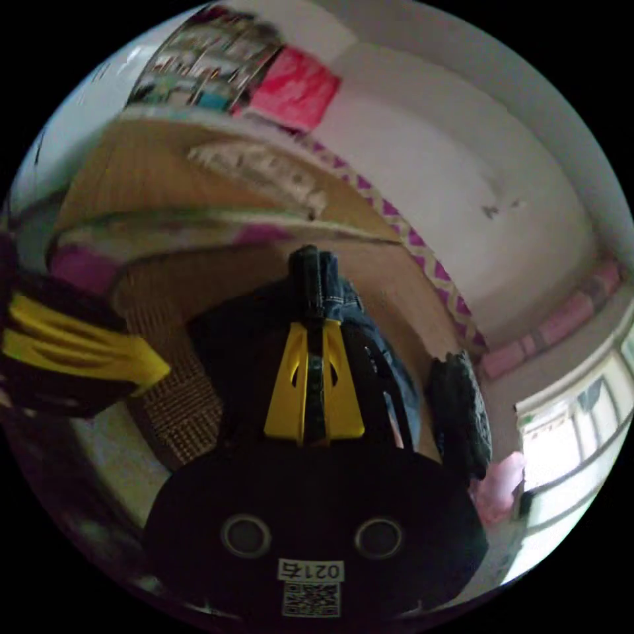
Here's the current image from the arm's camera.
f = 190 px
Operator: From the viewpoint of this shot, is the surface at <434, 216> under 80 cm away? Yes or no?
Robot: No
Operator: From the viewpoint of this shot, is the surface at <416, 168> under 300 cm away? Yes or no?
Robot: Yes
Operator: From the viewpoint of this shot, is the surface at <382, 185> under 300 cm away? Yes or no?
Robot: Yes
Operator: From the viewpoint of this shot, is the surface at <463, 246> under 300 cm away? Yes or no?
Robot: Yes
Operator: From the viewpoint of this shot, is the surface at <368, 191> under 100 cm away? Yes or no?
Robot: No
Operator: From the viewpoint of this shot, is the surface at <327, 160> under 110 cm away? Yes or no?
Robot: No
